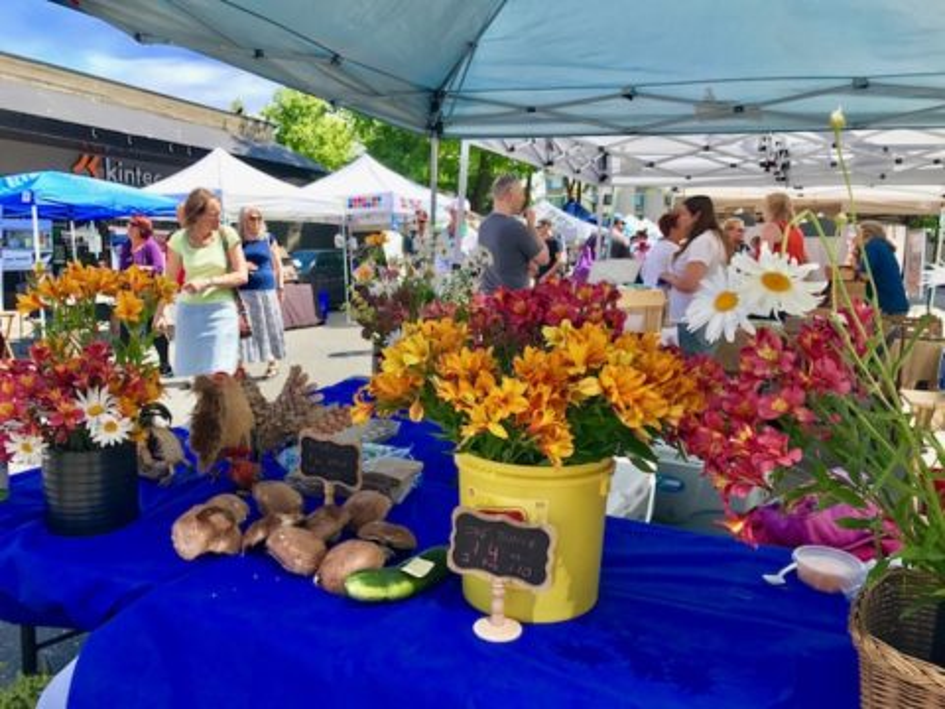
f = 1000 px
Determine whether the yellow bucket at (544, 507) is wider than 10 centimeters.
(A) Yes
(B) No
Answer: (A)
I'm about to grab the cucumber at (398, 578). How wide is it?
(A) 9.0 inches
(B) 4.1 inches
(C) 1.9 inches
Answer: (C)
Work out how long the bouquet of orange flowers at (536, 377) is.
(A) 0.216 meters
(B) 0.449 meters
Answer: (B)
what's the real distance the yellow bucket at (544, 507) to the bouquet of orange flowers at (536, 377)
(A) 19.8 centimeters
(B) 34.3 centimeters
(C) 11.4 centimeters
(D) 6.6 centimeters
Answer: (A)
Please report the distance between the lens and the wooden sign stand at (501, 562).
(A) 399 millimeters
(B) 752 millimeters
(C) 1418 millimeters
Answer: (C)
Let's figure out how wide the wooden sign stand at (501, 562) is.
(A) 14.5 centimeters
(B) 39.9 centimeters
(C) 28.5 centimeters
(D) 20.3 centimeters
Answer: (A)
